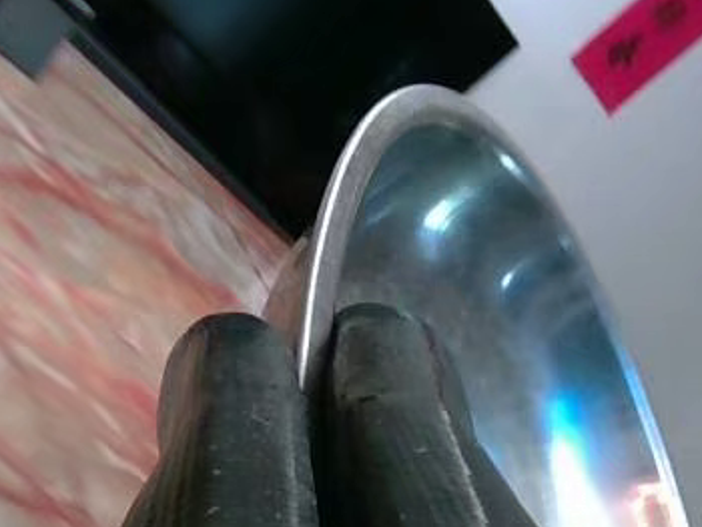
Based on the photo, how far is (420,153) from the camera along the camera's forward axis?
172mm

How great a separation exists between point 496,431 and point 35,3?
625 mm

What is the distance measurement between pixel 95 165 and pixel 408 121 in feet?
1.841

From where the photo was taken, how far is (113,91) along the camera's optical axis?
2.927 ft

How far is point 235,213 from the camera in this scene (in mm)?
944

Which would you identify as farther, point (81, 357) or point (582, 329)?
point (81, 357)

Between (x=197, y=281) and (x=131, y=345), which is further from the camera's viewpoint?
(x=197, y=281)

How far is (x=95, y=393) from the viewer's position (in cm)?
39.0

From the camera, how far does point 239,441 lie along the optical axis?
0.213 ft

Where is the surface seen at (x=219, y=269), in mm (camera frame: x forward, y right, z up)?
(737, -121, -6)

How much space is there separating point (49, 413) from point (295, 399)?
304 millimetres

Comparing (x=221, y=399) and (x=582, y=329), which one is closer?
(x=221, y=399)

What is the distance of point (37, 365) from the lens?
36.5cm

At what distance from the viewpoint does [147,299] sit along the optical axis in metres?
0.539

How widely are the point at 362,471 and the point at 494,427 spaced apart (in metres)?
0.154

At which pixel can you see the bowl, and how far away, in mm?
(538, 435), 224 mm

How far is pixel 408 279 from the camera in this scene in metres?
0.189

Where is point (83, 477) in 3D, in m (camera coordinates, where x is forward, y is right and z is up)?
(0.332, -0.114, -0.092)
